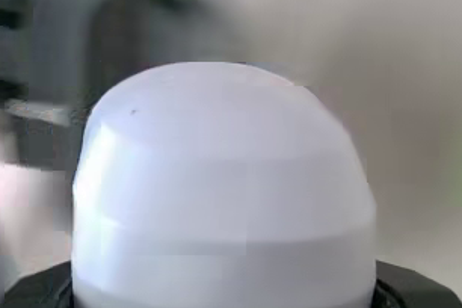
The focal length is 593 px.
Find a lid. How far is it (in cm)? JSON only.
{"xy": [227, 261], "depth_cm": 7.0}
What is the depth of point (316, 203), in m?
0.073
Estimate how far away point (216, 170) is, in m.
0.073
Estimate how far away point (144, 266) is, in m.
0.072
